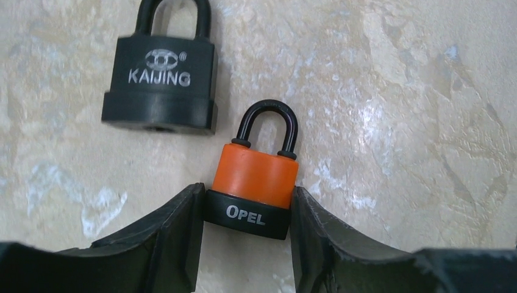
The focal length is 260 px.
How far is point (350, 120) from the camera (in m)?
0.158
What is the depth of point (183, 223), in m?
0.096
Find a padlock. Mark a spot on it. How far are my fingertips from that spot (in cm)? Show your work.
Where the fingertips would meet: at (248, 192), depth ≈ 14.8 cm
Padlock: at (160, 96), depth ≈ 12.8 cm
Ahead = object depth − fingertip depth = 12.8 − 14.8 = -2.0 cm
Right of the fingertips ≈ -4.2 cm
Down from the fingertips ≈ -5.0 cm
Total distance = √(ahead² + right² + down²) = √((-2.0)² + (-4.2)² + (-5.0)²) = 6.8 cm
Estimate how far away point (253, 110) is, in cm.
14.5
